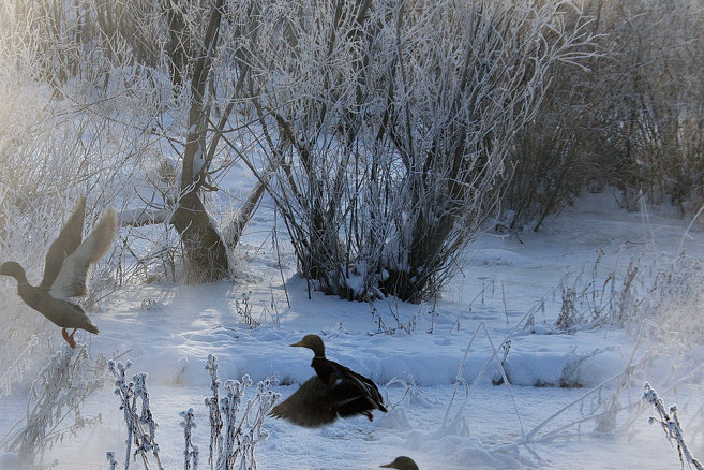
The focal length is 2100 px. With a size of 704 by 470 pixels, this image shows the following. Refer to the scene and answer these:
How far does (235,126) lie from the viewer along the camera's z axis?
25.3m

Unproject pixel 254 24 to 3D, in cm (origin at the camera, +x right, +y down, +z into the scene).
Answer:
(-103, -222, 2226)

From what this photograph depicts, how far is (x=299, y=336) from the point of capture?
1854 cm

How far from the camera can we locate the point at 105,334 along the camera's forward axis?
18.0 metres

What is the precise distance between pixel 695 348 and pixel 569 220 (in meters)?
15.1

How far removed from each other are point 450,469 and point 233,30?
31.0 feet

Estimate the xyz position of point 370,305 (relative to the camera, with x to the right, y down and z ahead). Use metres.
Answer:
(0.19, 0.73, 21.98)

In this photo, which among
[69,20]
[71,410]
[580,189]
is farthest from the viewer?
[580,189]

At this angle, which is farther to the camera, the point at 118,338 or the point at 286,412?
the point at 118,338

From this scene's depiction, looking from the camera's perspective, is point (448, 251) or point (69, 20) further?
point (69, 20)

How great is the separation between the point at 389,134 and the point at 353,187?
5.18 ft

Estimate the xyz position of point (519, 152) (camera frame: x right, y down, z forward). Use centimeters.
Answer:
(233, -114, 2961)

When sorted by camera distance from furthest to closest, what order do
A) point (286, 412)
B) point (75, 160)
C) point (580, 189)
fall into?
point (580, 189)
point (75, 160)
point (286, 412)

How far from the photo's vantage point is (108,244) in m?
10.8

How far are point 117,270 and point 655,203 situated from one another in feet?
45.8

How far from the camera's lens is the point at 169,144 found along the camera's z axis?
24.0 metres

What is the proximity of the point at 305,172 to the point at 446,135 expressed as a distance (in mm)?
1864

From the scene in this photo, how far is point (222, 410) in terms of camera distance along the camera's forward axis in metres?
7.70

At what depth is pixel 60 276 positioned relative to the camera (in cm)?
1121

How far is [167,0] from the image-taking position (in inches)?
883

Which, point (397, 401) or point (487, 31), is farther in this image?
point (487, 31)

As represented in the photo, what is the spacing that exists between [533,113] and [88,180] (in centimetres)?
558

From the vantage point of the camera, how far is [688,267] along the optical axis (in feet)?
72.9
